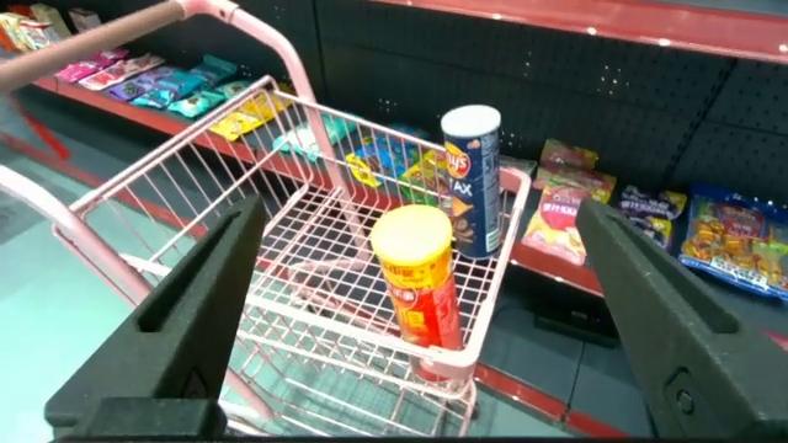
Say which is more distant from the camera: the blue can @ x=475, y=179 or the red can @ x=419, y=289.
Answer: The blue can.
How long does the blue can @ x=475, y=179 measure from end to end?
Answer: About 210 millimeters.
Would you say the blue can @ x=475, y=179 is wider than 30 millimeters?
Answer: Yes.
